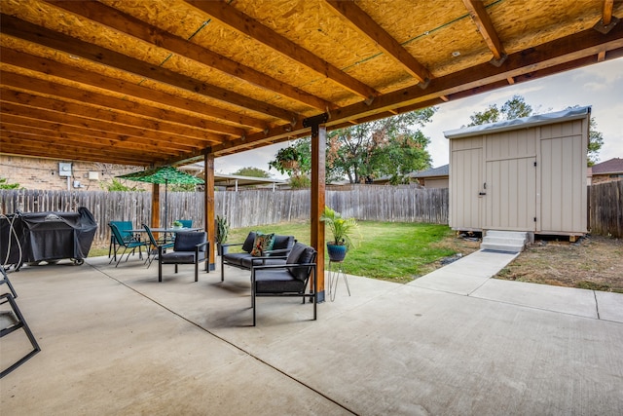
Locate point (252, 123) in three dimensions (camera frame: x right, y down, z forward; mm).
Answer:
(-905, -1302, 4512)

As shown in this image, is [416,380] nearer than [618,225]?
Yes

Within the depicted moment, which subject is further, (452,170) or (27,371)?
(452,170)

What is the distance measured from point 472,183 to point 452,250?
7.37 ft

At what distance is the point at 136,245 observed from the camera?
636 cm

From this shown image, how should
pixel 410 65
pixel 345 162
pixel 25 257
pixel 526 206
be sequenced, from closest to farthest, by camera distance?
pixel 410 65 < pixel 25 257 < pixel 526 206 < pixel 345 162

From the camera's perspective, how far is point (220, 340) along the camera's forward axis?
2.77 metres

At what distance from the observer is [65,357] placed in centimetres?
246

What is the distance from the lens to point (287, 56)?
2426 millimetres

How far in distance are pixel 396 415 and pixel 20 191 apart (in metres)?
9.83

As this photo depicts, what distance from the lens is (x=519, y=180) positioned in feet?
24.0

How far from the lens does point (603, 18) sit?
199 centimetres

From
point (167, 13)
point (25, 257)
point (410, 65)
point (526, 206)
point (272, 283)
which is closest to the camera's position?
point (167, 13)

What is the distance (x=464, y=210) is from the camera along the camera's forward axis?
8250mm

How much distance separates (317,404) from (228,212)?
995cm

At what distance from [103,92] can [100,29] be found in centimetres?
146

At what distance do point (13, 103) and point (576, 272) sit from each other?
28.3 ft

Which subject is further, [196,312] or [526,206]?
[526,206]

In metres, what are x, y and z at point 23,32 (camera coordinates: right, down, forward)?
(-2.10, -1.28, 2.14)

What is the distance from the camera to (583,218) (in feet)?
21.6

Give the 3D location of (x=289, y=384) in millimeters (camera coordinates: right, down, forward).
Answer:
(-156, 1255, 2092)

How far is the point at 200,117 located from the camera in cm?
445

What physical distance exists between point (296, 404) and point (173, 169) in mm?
5589
